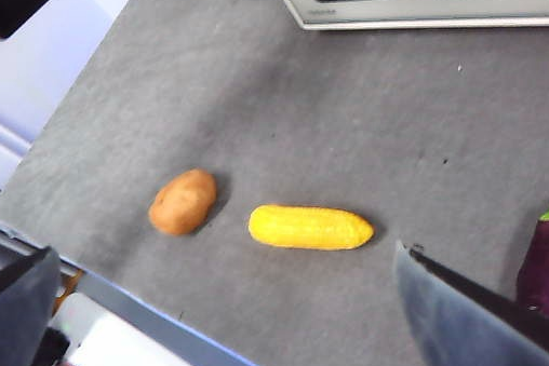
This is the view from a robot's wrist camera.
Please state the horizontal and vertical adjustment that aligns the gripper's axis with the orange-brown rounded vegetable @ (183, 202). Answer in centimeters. left by 5.9 centimetres; down by 17.9 centimetres
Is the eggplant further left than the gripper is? no
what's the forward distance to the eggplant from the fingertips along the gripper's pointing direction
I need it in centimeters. around 18.7 centimetres
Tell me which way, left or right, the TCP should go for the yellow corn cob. right
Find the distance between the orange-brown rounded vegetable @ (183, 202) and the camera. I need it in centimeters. around 57.5 centimetres
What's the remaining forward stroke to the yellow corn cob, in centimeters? around 31.8 centimetres
